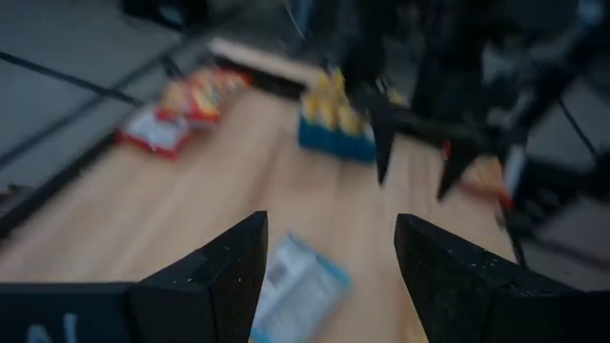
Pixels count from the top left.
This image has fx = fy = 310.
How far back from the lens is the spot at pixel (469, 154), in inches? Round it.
approximately 13 inches
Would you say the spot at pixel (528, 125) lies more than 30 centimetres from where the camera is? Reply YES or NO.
YES
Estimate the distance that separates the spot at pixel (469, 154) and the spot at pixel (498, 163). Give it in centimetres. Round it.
approximately 44 centimetres
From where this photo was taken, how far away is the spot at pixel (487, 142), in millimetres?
approximately 312 millimetres
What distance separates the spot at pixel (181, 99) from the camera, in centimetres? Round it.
approximately 55 centimetres
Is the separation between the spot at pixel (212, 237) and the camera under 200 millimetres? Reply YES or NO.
NO
